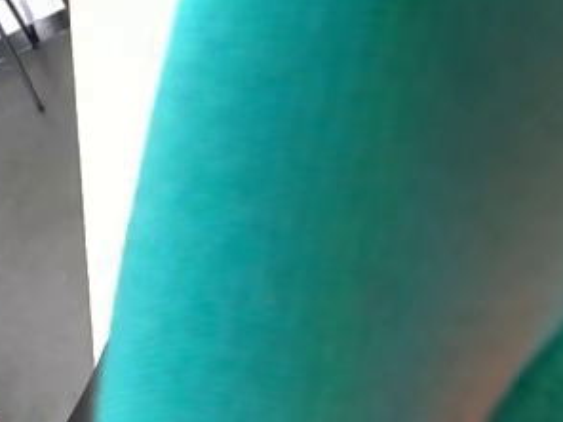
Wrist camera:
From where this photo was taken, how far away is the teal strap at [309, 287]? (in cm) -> Around 5.2 cm
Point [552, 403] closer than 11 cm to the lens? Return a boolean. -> True
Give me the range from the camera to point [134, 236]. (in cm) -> Around 5.3 cm
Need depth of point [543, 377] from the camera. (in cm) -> Around 6.6 cm
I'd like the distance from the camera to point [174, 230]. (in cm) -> Around 5.1 cm
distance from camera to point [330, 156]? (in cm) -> Around 5.3 cm
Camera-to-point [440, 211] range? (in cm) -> Around 5.7 cm
